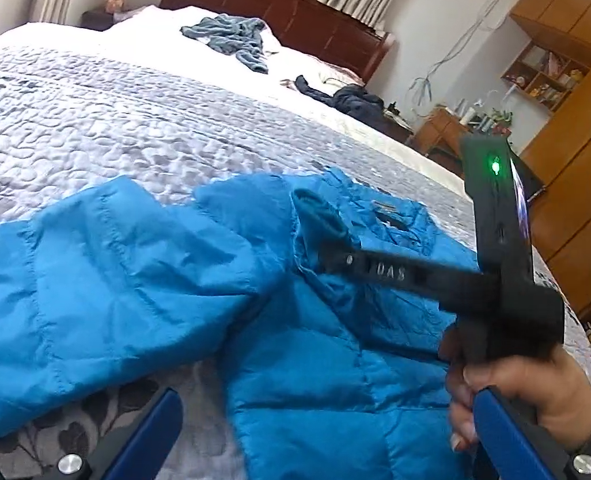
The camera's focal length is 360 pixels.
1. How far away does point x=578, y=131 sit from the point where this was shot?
Approximately 1.59 metres.
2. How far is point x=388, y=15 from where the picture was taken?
Approximately 2.51 metres.
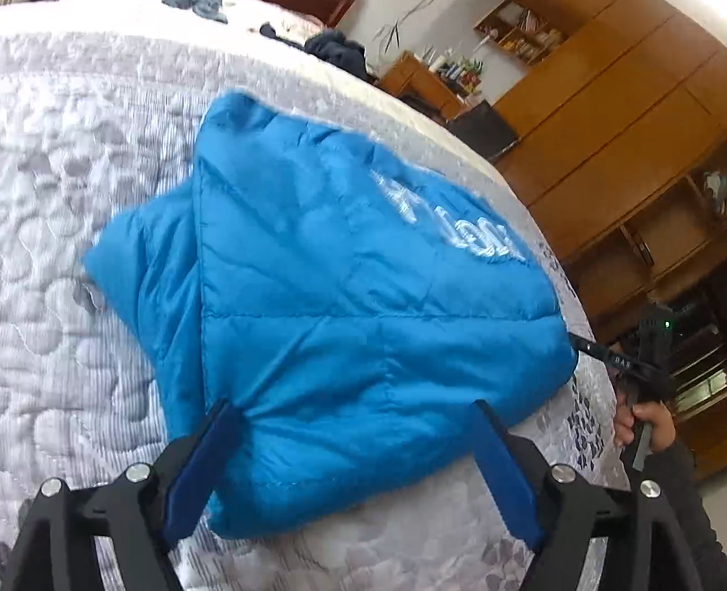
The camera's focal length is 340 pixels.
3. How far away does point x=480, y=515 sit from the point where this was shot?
Approximately 0.21 metres.
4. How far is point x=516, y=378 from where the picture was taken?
Approximately 0.20 metres.
